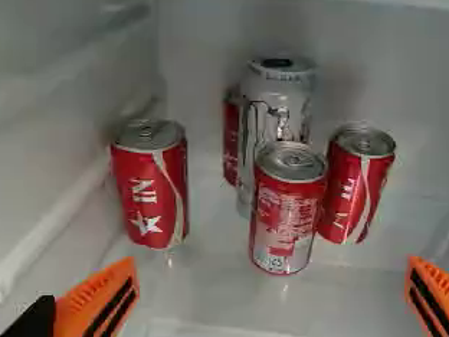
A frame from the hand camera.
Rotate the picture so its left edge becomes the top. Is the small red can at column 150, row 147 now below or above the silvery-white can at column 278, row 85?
Above.
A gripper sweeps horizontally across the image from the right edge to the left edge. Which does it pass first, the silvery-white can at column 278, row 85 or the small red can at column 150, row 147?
The silvery-white can.
